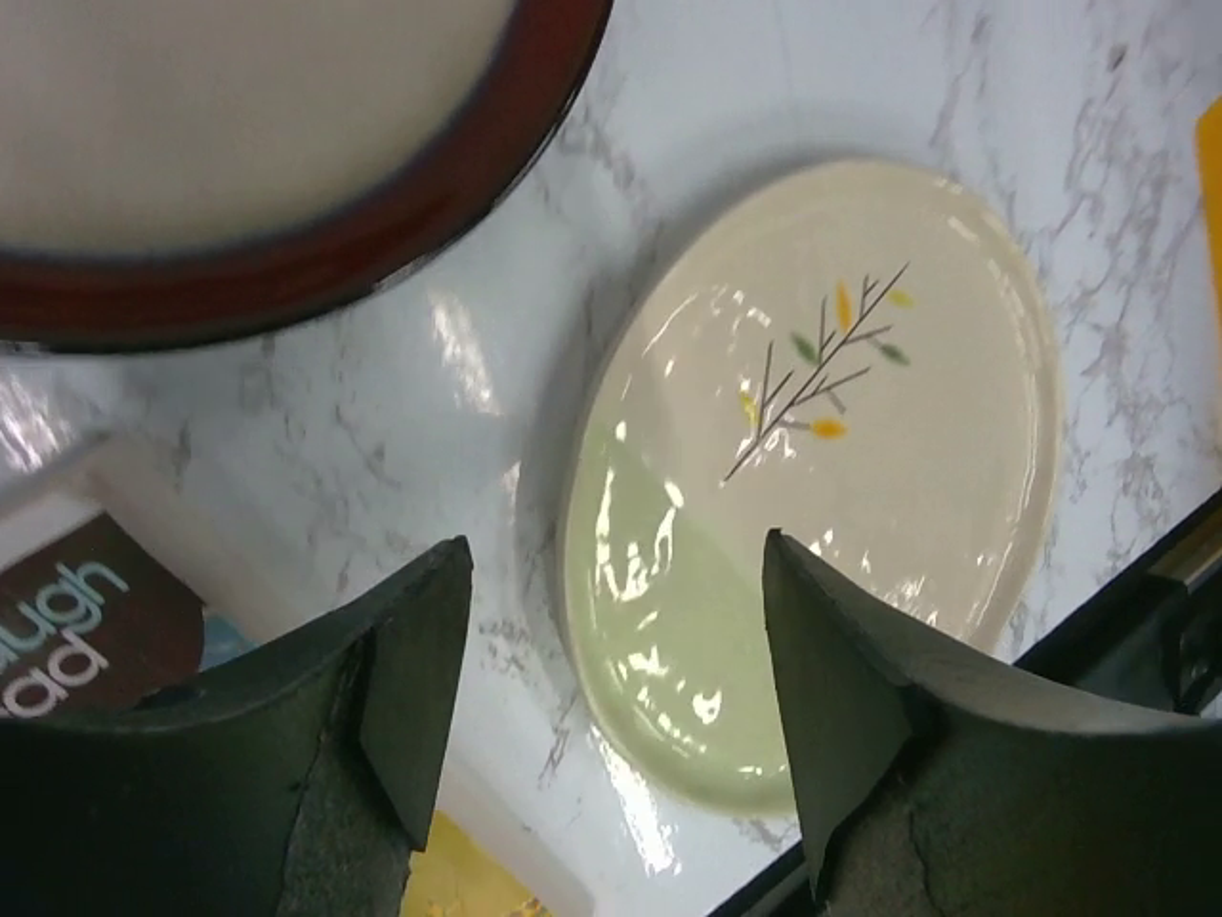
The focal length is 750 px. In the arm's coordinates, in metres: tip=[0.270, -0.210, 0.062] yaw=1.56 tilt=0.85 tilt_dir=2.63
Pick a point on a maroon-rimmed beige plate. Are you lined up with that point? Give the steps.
Maroon-rimmed beige plate: pixel (90, 300)
Spot straight below the gripper: (521, 507)
Offset right in the picture ≈ -0.086 m
Offset up in the picture ≈ 0.050 m
Picture right, in the arm's axes = (cos(yaw), sin(yaw)) = (cos(1.56), sin(1.56)) = (0.011, 1.000)
Picture up, in the arm's axes = (-sin(yaw), cos(yaw)) = (-1.000, 0.011)
Move = offset right × picture right + offset up × picture up = -0.086 × (0.011, 1.000) + 0.050 × (-1.000, 0.011) = (-0.051, -0.085) m
Goal = tip + move = (0.270, -0.210) + (-0.051, -0.085) = (0.219, -0.295) m
Length of the move = √((-0.051)² + (-0.085)²) = 0.099 m
Lined up (within 0.02 m)? 0.099 ≥ 0.02, so no
